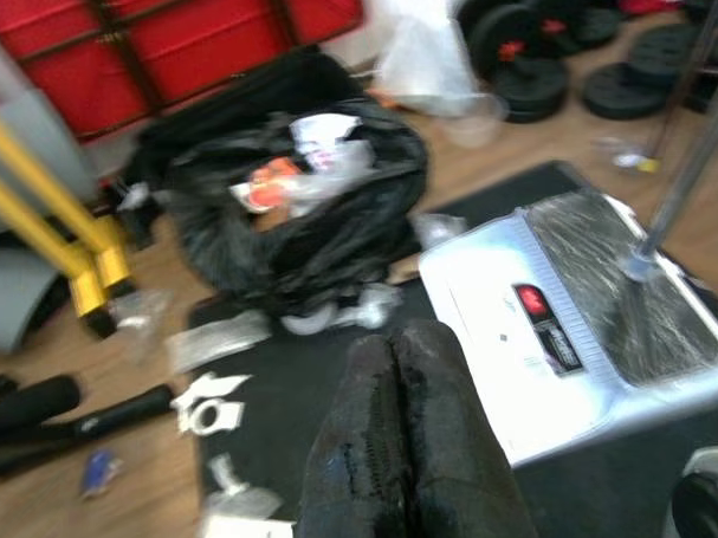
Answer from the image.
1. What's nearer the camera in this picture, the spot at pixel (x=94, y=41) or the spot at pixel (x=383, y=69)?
the spot at pixel (x=94, y=41)
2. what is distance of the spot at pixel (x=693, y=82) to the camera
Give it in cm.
101.3 cm
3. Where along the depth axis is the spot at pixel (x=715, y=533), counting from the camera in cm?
40.9 cm
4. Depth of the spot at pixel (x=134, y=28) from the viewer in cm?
112.4 cm
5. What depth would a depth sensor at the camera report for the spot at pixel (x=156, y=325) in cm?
105.3 cm
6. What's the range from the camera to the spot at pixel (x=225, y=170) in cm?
105.4 cm
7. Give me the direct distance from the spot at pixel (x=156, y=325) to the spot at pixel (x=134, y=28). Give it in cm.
69.9 cm
